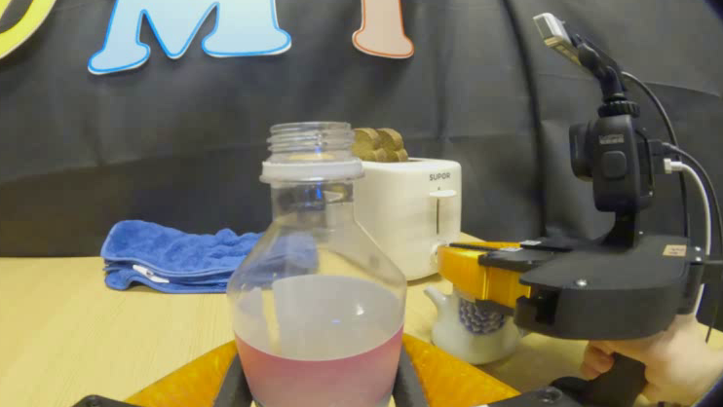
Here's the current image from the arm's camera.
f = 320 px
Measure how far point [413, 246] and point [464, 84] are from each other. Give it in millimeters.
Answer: About 396 millimeters.
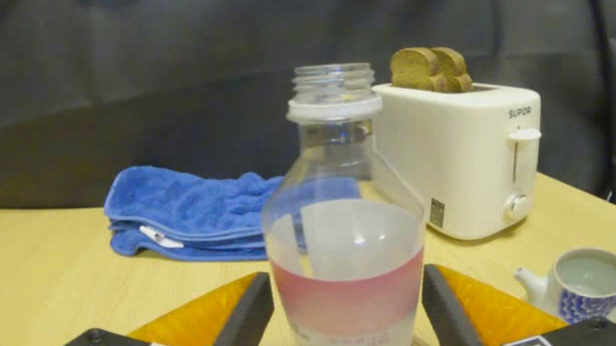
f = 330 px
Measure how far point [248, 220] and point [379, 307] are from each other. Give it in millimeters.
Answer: About 268 millimeters.
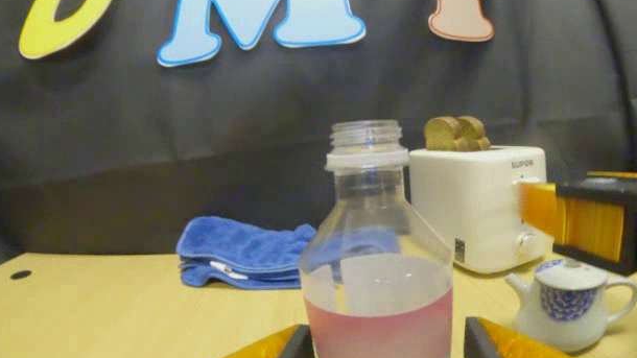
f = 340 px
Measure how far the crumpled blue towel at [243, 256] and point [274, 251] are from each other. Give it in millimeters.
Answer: About 49 millimeters.
